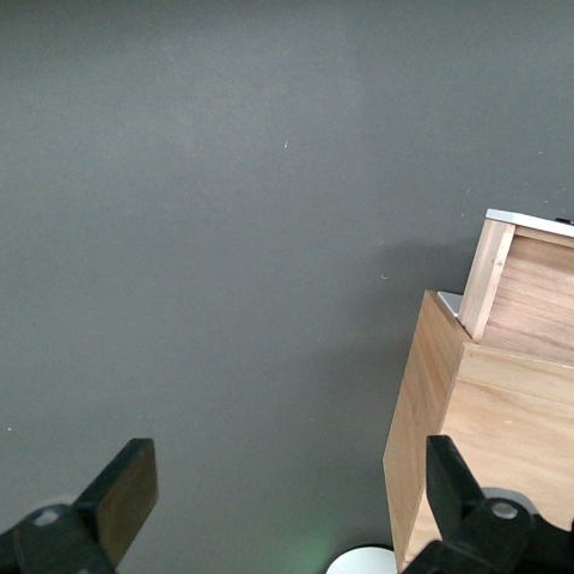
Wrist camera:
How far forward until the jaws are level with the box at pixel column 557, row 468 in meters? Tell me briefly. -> About 0.245 metres along the axis.
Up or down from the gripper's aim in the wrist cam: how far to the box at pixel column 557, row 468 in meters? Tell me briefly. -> You need 0.120 metres down.
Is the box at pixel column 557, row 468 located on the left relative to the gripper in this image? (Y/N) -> N
